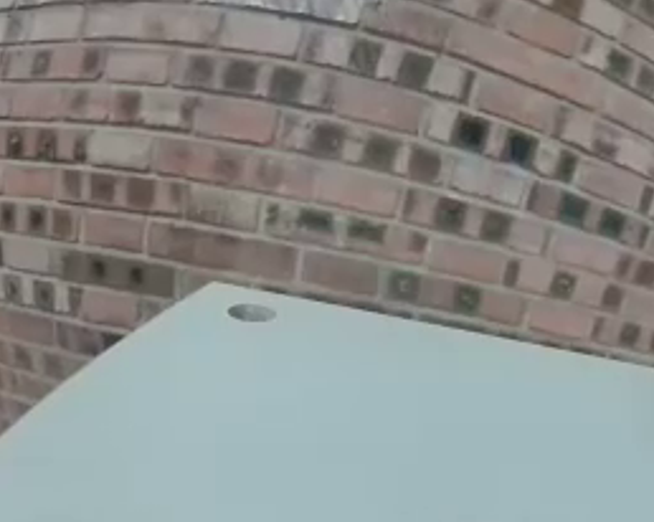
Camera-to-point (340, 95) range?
53.5 cm

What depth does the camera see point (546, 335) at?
54.1 cm

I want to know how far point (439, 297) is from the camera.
56.0 cm

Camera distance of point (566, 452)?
26.1 cm

